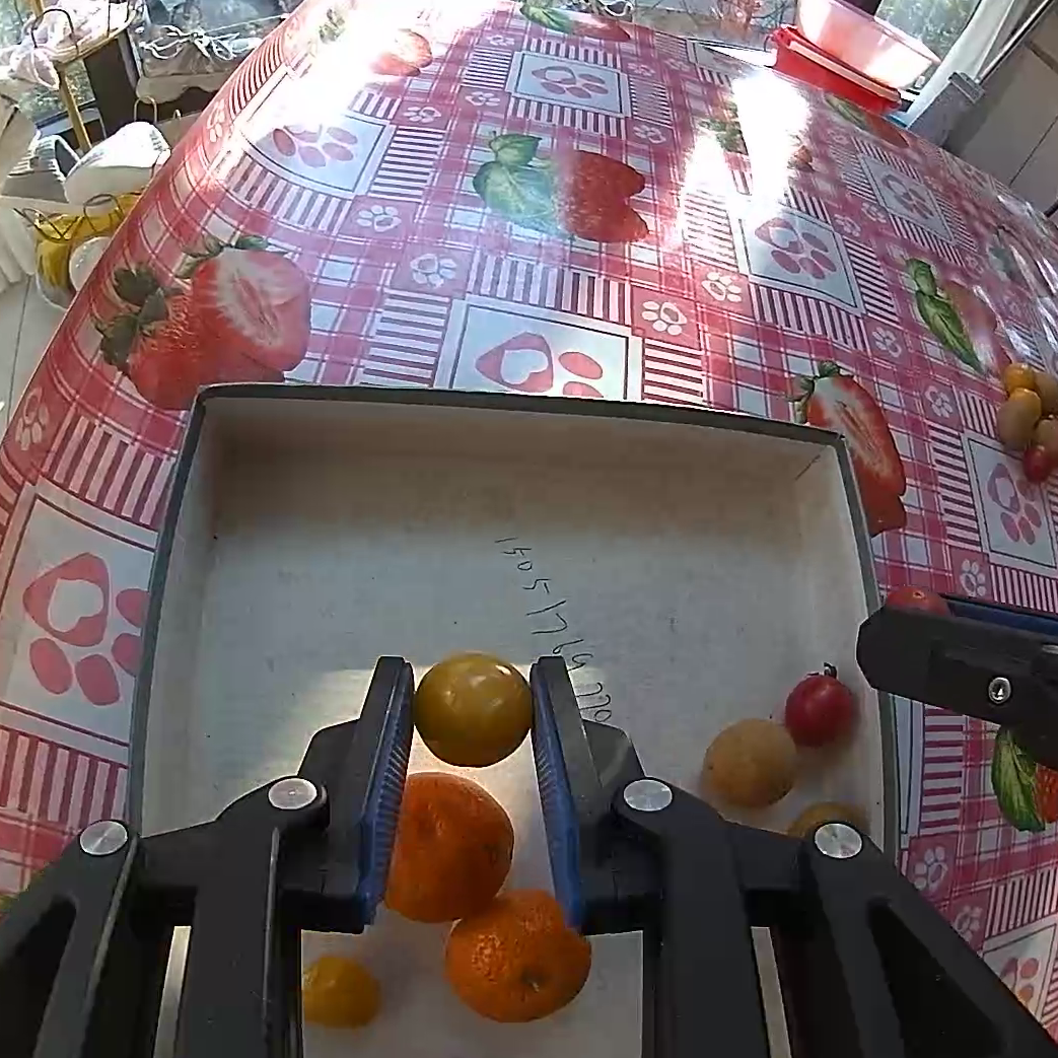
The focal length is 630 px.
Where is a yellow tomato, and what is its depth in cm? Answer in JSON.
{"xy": [472, 707], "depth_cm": 11.1}
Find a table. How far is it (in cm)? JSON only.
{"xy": [568, 249], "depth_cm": 25.6}
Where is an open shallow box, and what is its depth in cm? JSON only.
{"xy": [703, 549], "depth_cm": 19.8}
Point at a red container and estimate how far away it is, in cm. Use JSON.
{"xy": [837, 71], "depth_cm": 91.7}
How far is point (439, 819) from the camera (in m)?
0.133
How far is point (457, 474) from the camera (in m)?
0.199
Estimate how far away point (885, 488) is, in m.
0.222
